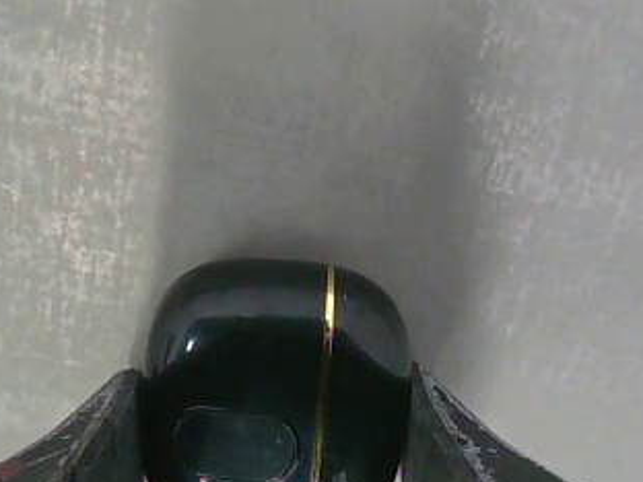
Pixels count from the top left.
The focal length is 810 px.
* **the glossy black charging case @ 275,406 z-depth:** 12.7 cm
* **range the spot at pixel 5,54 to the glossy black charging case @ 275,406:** 7.1 cm
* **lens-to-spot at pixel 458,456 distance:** 10.1 cm
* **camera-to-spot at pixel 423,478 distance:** 11.8 cm
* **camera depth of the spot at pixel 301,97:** 13.2 cm
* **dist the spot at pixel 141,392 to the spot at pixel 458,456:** 5.7 cm
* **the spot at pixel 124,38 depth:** 12.8 cm
